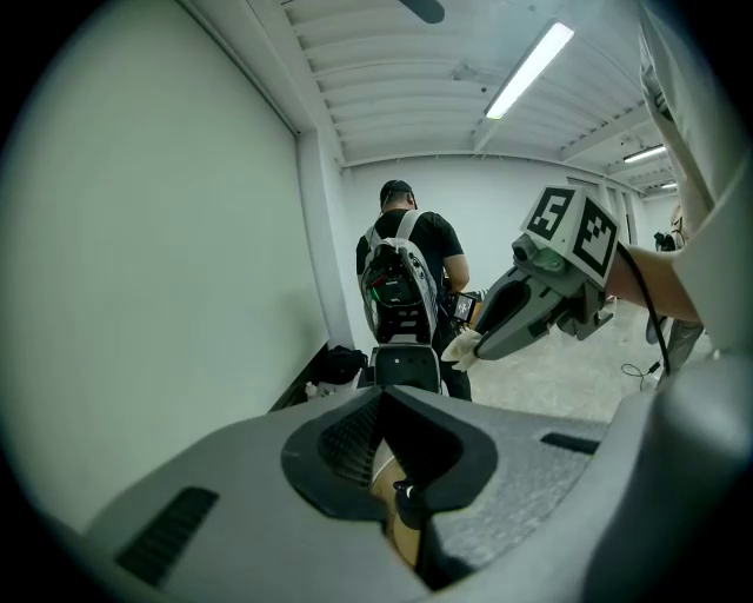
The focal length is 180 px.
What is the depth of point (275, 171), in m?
0.977
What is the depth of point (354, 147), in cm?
207.6
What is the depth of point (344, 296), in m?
1.514
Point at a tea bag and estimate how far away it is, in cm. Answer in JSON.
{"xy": [460, 350], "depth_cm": 19.2}
